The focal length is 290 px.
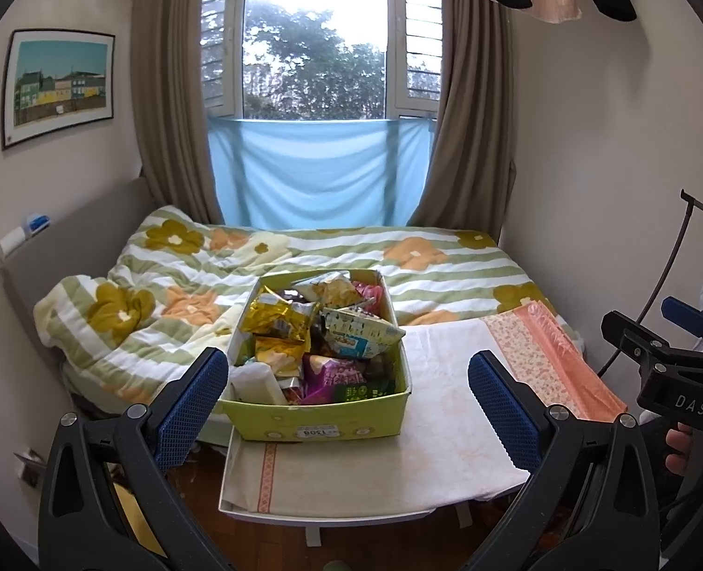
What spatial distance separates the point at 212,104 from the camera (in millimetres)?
1368

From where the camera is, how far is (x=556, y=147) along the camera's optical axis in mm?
1003

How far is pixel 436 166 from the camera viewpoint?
1513 mm

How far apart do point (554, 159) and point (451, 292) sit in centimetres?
87.3

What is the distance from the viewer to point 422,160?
5.422ft

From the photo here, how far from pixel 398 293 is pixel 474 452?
0.755 meters

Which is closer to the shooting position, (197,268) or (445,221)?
(197,268)

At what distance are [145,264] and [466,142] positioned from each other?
5.950 feet

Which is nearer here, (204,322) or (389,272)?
(204,322)

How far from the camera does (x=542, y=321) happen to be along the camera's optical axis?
23.45 inches

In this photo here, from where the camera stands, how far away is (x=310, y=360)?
441 mm

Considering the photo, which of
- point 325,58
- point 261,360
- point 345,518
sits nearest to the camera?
point 345,518

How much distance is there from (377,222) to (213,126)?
3.979ft

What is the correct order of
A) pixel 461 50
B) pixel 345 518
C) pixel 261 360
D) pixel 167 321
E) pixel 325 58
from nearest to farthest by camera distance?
1. pixel 345 518
2. pixel 261 360
3. pixel 167 321
4. pixel 461 50
5. pixel 325 58

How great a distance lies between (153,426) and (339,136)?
1.732 m

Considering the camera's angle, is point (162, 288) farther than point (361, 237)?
No

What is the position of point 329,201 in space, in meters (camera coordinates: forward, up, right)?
(1.666, 0.501, -0.134)

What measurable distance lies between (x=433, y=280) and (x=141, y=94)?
6.617ft

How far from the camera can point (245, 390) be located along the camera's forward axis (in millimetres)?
374

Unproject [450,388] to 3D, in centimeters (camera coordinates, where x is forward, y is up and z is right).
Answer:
(47.8, -19.0, 18.0)

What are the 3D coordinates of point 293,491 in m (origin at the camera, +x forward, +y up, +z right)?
(0.334, -0.303, -0.084)

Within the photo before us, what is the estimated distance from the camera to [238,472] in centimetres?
34.3

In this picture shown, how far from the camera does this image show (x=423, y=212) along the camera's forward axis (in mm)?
1676
